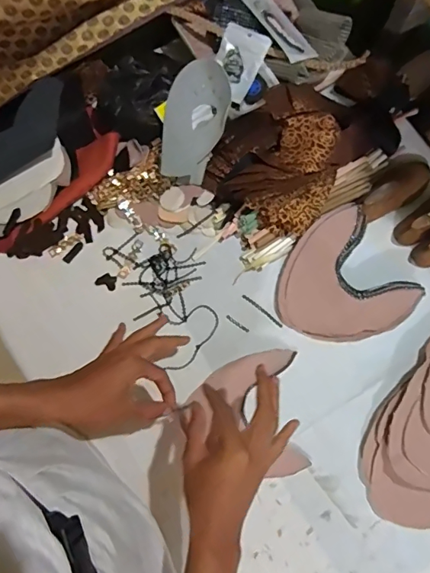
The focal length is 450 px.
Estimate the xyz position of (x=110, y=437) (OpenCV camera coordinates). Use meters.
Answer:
(-0.140, 0.202, 0.601)

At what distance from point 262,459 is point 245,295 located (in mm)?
254

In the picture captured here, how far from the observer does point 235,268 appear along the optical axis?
0.657 m

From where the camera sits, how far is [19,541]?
0.312m

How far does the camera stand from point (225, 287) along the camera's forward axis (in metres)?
0.653

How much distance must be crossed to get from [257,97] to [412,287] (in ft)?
1.164

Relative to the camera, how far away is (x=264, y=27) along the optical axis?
670 mm

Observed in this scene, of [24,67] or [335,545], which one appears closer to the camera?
[335,545]

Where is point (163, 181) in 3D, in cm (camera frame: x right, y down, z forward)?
(-7.6, -15.5, 66.6)

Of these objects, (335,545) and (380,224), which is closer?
(335,545)

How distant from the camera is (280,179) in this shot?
61.0 cm

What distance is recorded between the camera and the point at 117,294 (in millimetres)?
648

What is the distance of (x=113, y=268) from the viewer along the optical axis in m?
0.656

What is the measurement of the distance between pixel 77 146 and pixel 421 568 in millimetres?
746

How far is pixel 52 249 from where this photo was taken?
65.5cm

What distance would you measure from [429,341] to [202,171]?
40.5 cm

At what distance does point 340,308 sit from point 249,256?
14.7 centimetres

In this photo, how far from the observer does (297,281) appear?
63.7cm

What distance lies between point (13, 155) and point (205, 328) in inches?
14.26

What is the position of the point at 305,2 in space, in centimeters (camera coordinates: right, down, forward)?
(13.8, -43.3, 68.6)
